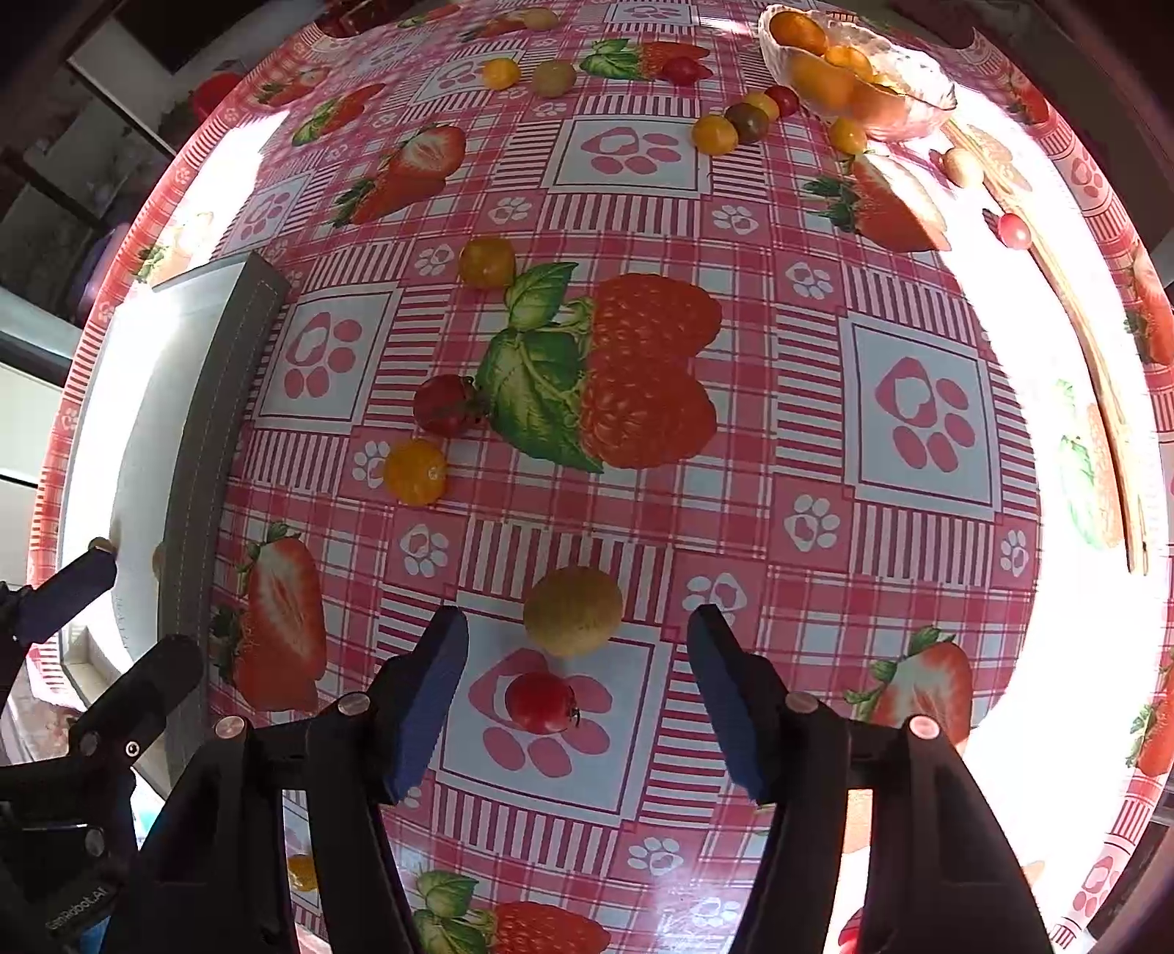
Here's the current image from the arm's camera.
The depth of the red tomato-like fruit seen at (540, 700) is 12 centimeters.
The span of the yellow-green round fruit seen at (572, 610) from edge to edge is 3 centimeters.
